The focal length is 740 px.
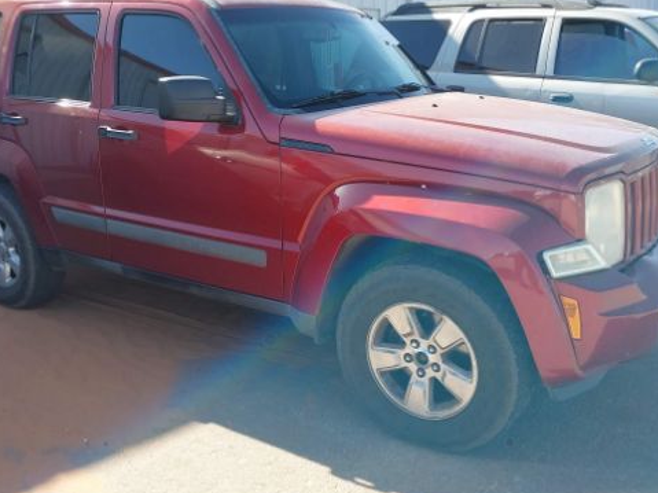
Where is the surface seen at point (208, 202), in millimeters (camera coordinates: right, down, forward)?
(-615, -224, 3755)

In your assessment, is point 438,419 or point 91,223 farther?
point 91,223

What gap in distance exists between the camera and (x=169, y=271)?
406cm

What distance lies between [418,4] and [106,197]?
4.91m

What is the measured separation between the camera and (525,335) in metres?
2.95

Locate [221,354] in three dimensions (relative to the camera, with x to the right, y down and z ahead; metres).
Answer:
(-0.62, 0.63, 4.28)

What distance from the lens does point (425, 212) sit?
3011mm

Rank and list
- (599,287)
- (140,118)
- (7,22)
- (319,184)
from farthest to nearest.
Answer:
(7,22)
(140,118)
(319,184)
(599,287)

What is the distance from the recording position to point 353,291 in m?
3.29

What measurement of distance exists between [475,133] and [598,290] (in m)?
0.85

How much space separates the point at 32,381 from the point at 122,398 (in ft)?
1.93

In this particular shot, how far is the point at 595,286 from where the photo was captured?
2.85 m

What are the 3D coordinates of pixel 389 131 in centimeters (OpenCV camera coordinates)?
(27, -51, 326)

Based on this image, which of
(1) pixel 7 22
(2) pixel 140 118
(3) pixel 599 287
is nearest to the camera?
(3) pixel 599 287

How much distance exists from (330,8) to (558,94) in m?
3.17

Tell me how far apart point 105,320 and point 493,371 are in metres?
2.79

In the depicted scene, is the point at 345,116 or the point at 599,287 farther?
the point at 345,116

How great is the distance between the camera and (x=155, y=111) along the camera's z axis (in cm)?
392

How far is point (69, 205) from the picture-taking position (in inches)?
174

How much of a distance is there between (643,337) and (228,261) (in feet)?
6.39

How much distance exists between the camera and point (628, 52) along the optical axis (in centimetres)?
666

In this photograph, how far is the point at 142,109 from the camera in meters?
3.98

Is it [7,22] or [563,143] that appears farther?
[7,22]
